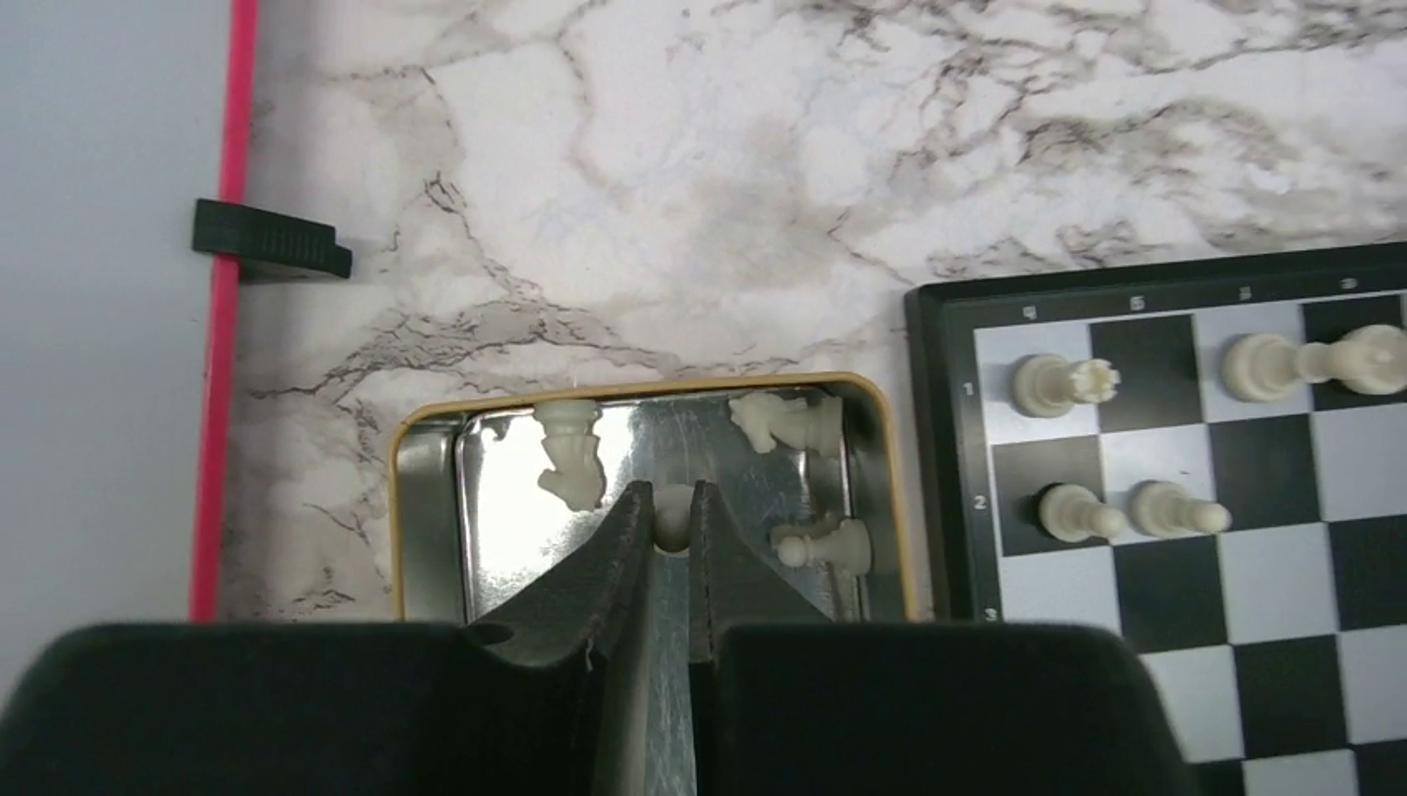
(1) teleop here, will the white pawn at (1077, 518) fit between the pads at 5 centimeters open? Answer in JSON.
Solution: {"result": true}
